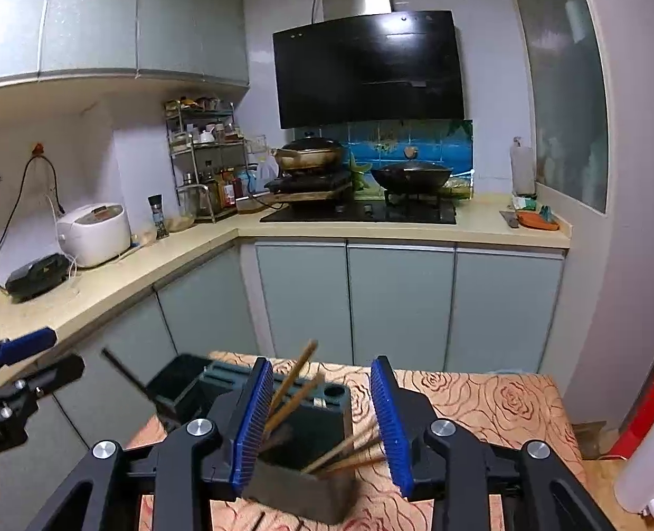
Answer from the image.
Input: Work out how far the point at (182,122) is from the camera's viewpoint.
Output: approx. 125.4 cm
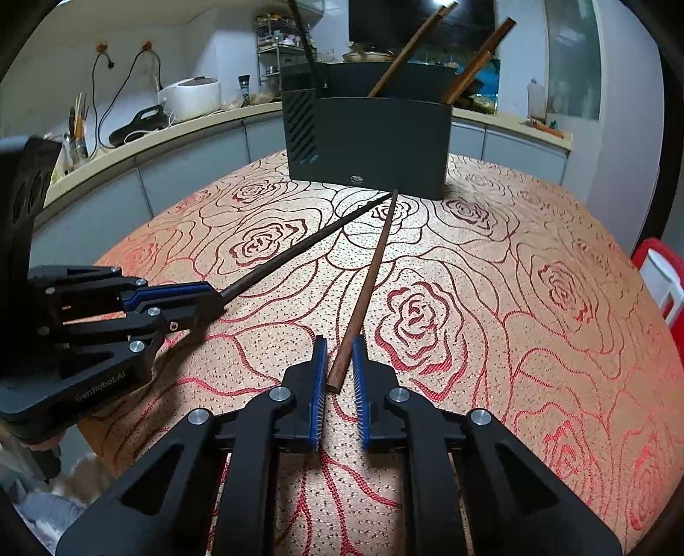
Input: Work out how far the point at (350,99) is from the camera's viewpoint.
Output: approx. 24.3 cm
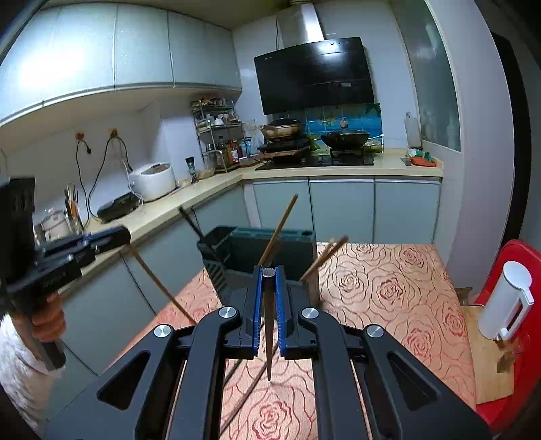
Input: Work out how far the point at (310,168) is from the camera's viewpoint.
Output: approx. 112.1 cm
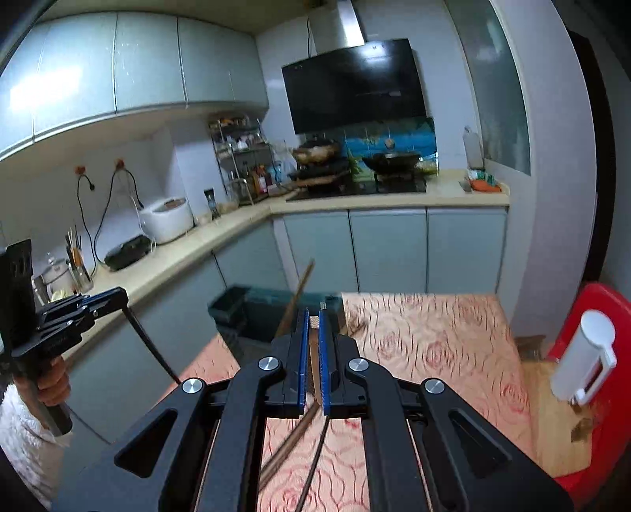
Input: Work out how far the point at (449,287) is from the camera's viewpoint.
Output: approx. 106.7 cm
